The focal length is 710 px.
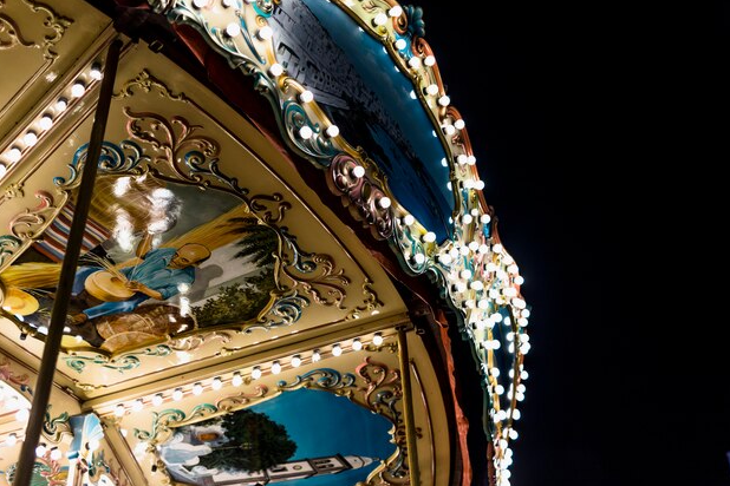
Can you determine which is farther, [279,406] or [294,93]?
[279,406]

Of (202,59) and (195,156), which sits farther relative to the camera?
(195,156)

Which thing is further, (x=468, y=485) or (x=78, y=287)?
(x=468, y=485)

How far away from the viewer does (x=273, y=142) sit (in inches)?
129

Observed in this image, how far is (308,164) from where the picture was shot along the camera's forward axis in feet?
11.2

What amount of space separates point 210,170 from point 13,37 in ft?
3.83

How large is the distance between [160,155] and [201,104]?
48 centimetres

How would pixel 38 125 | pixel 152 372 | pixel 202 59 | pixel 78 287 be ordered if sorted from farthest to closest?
pixel 152 372
pixel 78 287
pixel 38 125
pixel 202 59

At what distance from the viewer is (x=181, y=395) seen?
5826mm

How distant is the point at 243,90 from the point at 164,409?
375 centimetres

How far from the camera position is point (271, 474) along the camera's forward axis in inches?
263

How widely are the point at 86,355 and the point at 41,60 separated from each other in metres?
2.86

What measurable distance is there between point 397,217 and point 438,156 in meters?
1.05

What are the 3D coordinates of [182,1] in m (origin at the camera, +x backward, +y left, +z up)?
(-2.83, 0.73, 0.97)

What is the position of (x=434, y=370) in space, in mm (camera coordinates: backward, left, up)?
(-5358, -525, -973)

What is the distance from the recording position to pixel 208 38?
114 inches

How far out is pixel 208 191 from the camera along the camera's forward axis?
4135 mm

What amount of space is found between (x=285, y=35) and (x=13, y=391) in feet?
12.9

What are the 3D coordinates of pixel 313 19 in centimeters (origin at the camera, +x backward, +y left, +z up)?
(-365, 27, 116)

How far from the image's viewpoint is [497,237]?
19.2 ft

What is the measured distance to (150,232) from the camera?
4.44m

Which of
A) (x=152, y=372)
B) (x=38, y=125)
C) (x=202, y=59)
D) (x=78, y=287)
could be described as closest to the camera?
(x=202, y=59)

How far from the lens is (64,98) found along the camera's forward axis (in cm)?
349
